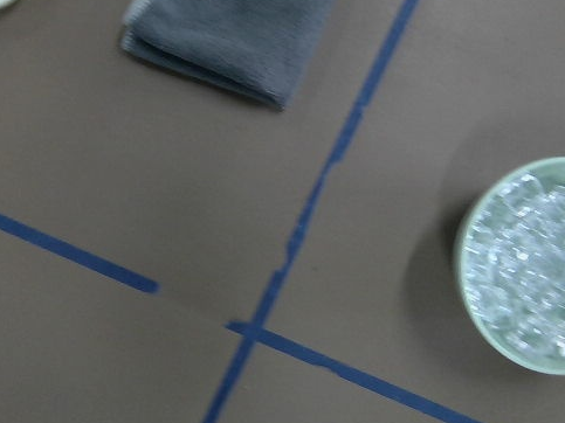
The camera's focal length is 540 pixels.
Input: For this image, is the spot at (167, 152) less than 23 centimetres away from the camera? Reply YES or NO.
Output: NO
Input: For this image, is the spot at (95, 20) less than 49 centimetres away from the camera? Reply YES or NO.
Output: YES
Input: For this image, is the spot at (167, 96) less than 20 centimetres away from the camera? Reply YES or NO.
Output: NO
